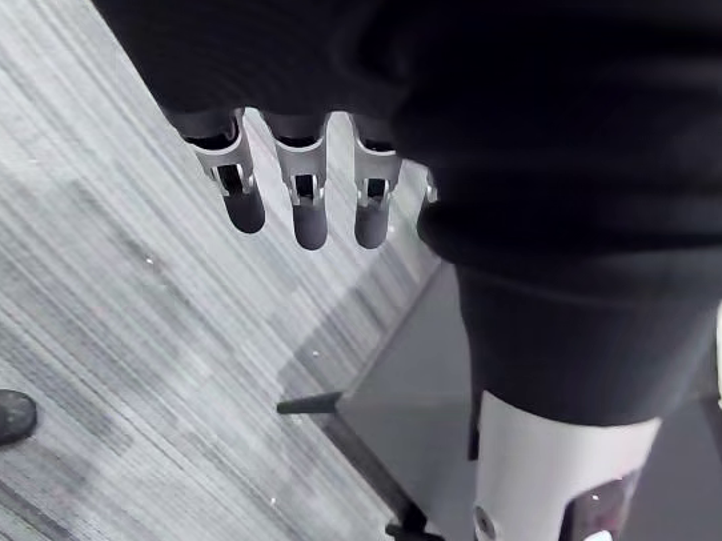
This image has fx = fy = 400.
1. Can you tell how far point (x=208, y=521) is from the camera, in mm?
It's roughly 613 mm from the lens.
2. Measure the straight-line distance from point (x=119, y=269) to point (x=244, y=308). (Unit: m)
Estimated: 0.202 m.
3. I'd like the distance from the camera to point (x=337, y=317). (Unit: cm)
It's about 89.1 cm away.
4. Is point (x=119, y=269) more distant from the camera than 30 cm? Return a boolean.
True
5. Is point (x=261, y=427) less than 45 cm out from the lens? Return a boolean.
False
